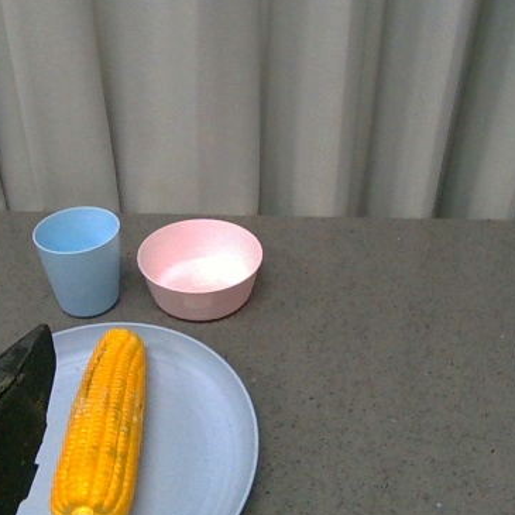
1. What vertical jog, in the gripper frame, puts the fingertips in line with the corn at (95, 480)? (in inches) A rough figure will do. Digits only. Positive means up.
-9
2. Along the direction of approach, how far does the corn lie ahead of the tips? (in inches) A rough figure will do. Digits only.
5
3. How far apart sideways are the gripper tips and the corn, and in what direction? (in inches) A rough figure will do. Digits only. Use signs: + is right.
-3
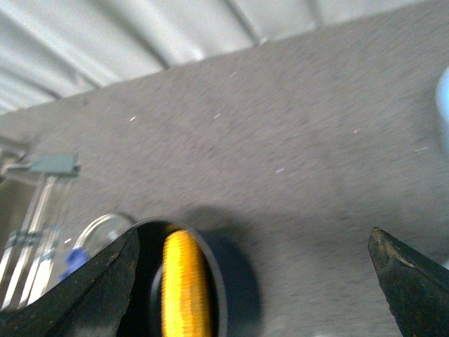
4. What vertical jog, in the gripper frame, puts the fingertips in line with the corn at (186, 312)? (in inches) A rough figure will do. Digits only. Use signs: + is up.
-7
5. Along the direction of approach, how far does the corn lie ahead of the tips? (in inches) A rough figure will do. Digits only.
3
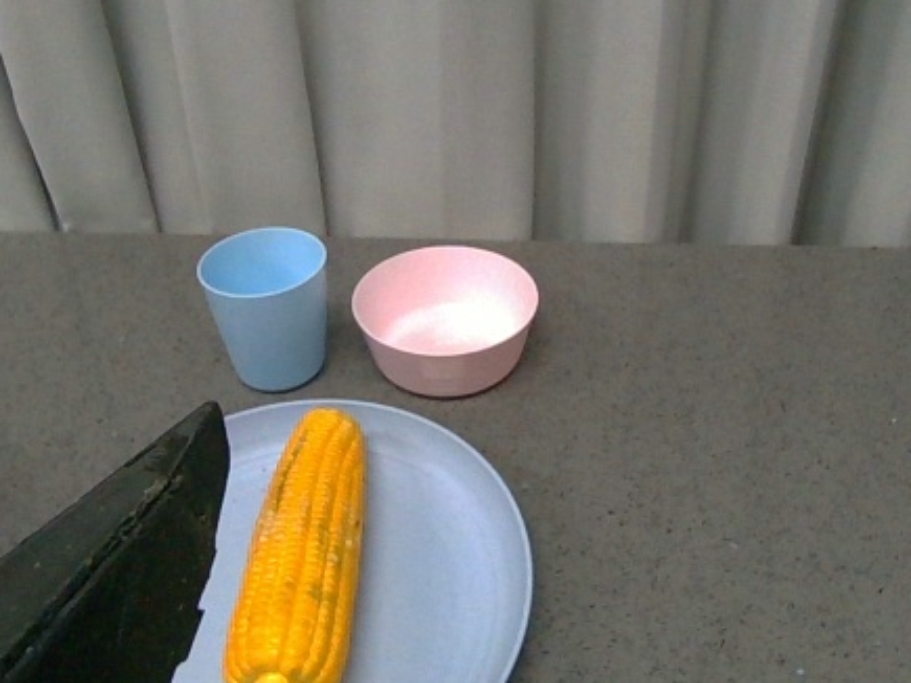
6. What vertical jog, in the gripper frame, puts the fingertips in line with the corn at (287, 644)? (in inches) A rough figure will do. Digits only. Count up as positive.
-9
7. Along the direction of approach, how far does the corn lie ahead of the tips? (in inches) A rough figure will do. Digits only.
5
